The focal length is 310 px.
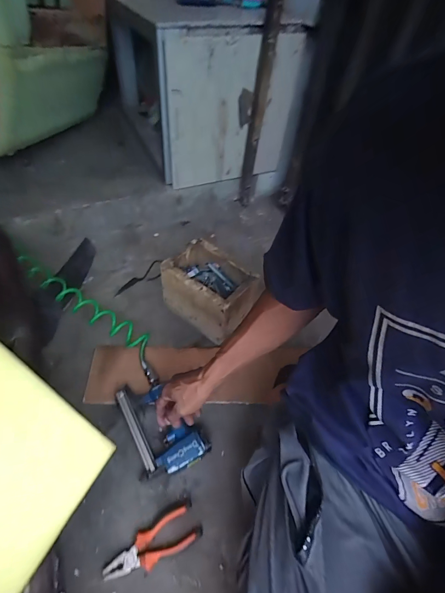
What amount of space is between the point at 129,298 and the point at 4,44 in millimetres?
672

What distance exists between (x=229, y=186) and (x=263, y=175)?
14.2cm

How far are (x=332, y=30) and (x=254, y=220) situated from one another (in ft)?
1.785

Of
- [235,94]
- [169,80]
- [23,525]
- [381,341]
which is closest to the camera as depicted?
[381,341]

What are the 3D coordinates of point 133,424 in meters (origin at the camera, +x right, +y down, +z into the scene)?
(-0.178, 0.256, 0.616)

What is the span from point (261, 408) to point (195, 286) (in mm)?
304

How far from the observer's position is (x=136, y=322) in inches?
30.89

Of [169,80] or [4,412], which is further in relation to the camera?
[169,80]

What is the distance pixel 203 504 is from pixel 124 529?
5.66 inches

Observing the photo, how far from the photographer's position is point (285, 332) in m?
0.481

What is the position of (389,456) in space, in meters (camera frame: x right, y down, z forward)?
(0.194, 0.186, 0.374)

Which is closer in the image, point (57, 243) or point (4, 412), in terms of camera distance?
point (4, 412)

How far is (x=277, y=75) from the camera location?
2.837 feet

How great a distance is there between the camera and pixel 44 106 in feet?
3.147

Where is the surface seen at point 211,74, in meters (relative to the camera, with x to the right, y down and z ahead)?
(-0.030, -0.594, 0.806)

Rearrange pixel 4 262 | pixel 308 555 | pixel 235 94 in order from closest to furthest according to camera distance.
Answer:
pixel 308 555 → pixel 4 262 → pixel 235 94

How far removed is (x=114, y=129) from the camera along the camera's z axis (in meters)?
1.159

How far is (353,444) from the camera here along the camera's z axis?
0.386 meters

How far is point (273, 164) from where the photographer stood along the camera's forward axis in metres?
1.089

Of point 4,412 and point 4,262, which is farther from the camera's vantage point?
point 4,262

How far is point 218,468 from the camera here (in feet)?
2.029

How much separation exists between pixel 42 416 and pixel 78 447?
0.228 ft

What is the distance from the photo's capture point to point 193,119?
0.864 m
